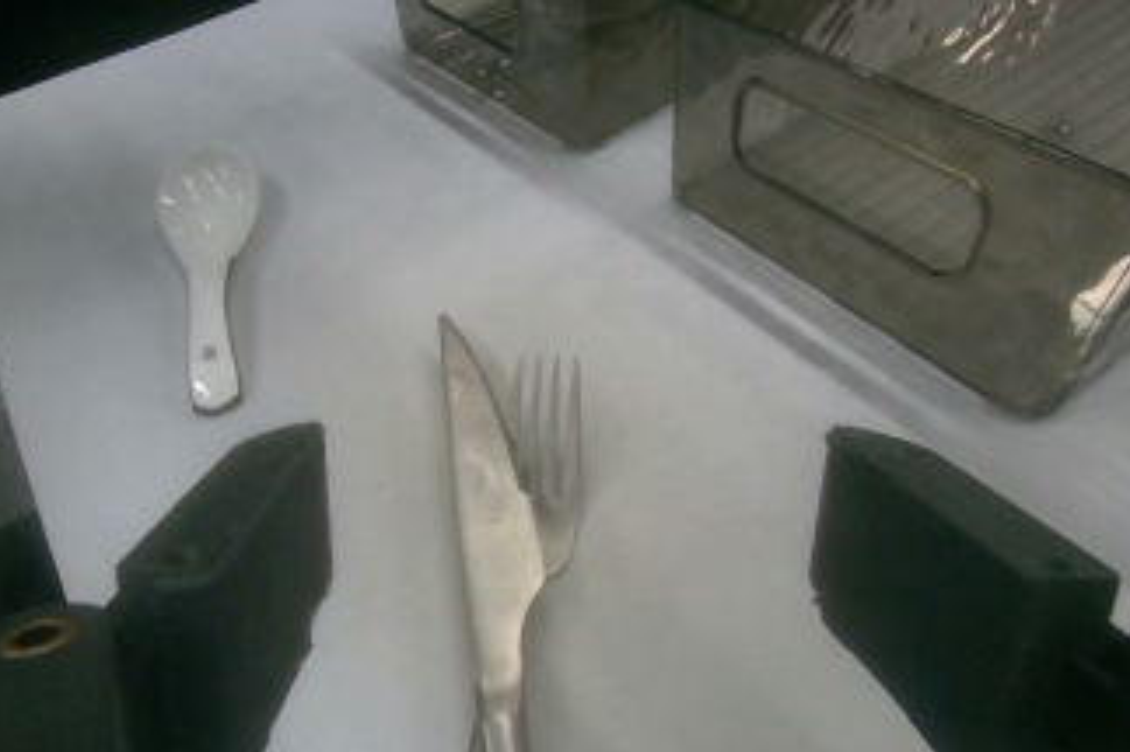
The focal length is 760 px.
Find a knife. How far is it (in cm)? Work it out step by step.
Pixel: (495, 515)
Opposite edges: (467, 579), (544, 571)
Size in pixels = sqrt((544 - 467)**2 + (579 - 571)**2) = 77 px
Real size ~ 1.9 cm
Depth = focal length * real size / size in pixels = 760 * 1.9 / 77 = 18.8 cm
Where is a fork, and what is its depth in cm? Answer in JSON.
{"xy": [547, 442], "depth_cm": 23.0}
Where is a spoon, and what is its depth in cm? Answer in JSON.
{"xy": [208, 183], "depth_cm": 31.9}
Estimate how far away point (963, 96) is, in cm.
30.6
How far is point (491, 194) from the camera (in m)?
0.31
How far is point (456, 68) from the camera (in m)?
0.36
